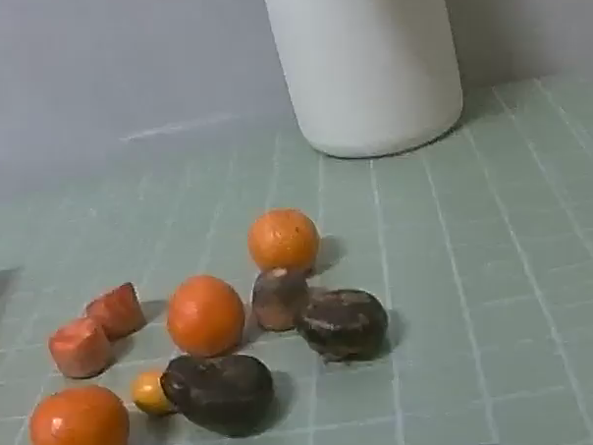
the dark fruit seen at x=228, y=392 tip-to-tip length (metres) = 0.044
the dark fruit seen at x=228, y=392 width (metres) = 0.031
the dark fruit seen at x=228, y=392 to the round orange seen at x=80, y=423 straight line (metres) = 0.061
